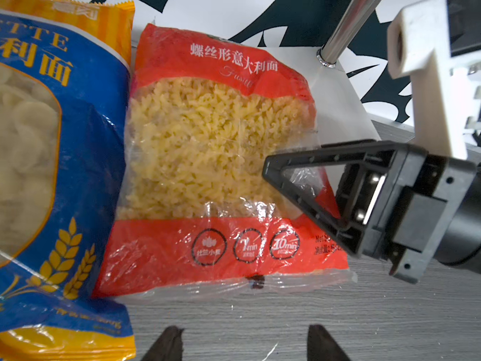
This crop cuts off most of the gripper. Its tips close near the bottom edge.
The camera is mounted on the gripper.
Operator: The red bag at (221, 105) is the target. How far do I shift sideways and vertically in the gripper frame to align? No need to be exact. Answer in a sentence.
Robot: Aligning the claw with the red bag at (221, 105) in the gripper frame takes 1 cm left and 7 cm up.
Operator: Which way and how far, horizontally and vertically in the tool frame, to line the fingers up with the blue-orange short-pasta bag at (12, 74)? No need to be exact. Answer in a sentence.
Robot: In the tool frame, pointing the fingers straight at the blue-orange short-pasta bag at (12, 74) calls for a shift of 13 cm left and 9 cm up.
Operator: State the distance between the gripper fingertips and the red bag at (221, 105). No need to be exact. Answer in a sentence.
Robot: Distance from the claw tips to the red bag at (221, 105) is estimated at 15 cm.
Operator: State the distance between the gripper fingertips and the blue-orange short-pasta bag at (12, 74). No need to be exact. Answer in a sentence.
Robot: Distance from the claw tips to the blue-orange short-pasta bag at (12, 74) is estimated at 18 cm.
